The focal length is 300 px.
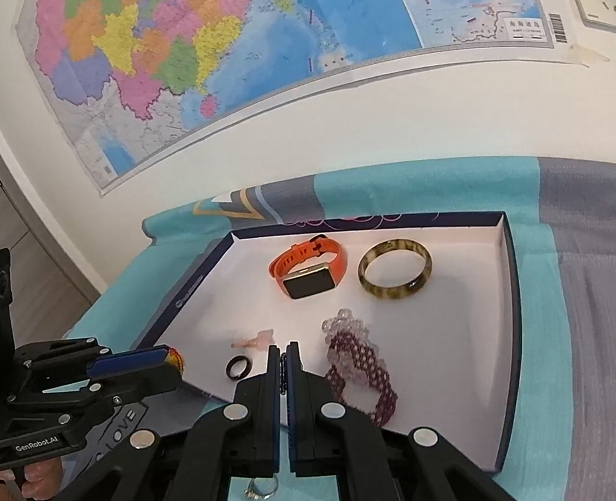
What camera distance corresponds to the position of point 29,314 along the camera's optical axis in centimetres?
85.5

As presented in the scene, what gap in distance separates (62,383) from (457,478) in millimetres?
221

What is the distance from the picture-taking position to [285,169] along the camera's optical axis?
1.234 feet

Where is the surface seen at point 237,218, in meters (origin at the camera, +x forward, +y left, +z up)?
(0.441, 0.106, 0.050)

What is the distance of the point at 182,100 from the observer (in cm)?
35.9

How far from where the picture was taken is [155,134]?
42.5cm

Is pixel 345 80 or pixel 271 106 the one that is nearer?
pixel 345 80

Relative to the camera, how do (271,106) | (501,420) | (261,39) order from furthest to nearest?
(271,106) > (261,39) > (501,420)

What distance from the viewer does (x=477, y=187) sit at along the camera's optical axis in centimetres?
25.4

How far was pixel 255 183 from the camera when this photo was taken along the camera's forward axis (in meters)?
0.414

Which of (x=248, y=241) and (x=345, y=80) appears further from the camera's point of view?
(x=248, y=241)

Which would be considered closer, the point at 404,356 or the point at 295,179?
the point at 404,356

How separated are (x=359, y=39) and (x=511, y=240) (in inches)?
8.74

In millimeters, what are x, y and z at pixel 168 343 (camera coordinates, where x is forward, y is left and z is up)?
(261, 138, -91)

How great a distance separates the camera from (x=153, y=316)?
13.20 inches

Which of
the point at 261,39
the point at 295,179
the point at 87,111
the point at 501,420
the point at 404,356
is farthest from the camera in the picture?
the point at 87,111

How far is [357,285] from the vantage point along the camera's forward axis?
0.241 metres

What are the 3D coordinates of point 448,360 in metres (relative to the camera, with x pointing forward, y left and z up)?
(0.160, -0.089, -0.065)

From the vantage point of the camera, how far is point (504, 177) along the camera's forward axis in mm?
236

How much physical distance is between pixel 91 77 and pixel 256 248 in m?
0.475

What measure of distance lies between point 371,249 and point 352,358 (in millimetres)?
112

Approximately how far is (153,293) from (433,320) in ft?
1.207

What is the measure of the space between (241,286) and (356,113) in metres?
0.220
